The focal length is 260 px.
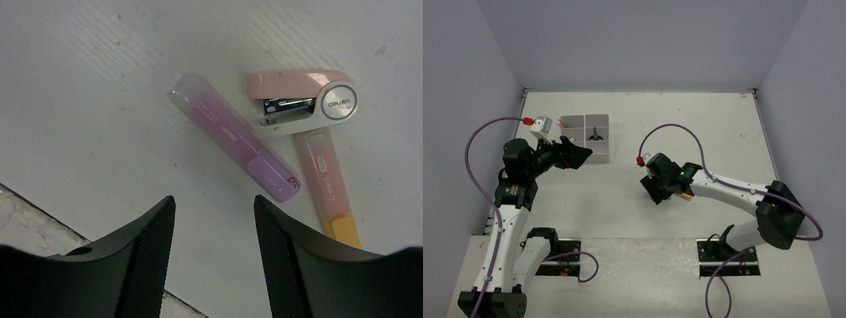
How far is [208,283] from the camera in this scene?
0.247m

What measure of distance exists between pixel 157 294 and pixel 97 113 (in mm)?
141

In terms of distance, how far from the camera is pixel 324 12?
15.9 centimetres

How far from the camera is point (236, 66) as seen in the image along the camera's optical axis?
174 millimetres

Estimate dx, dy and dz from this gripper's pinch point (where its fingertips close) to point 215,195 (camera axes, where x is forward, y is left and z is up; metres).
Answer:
(0.062, -0.001, -0.009)

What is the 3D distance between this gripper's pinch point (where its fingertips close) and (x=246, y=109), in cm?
7.0

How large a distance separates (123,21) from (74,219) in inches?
6.62

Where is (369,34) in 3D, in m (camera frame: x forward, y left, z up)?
(0.162, -0.097, 0.081)

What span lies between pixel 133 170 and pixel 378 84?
7.39 inches

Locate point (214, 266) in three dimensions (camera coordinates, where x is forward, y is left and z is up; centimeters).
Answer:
(23.9, 0.3, -9.4)

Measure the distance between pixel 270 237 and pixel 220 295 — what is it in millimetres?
177

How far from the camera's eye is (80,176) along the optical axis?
0.212 meters

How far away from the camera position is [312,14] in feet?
0.526

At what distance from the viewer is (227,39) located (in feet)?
0.552

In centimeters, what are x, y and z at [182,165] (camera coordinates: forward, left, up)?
(20.3, 2.7, -0.2)

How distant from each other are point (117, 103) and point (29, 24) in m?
0.074

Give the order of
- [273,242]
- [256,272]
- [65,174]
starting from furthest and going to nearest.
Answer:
[256,272] → [65,174] → [273,242]

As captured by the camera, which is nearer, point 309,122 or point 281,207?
point 309,122

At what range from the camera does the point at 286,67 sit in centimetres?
17.2

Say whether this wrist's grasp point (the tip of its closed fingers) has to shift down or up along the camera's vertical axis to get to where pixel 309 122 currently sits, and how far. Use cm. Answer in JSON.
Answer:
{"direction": "up", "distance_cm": 4.3}

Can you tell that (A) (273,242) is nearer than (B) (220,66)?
Yes

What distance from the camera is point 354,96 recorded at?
0.497 ft

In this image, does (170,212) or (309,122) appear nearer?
(170,212)

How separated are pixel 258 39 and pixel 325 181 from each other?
10.8cm

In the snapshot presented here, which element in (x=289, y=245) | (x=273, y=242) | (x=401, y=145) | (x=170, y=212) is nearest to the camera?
(x=289, y=245)

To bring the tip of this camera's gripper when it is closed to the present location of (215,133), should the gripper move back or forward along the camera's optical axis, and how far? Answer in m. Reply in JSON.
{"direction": "forward", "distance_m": 0.031}

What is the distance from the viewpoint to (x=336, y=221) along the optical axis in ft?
0.643
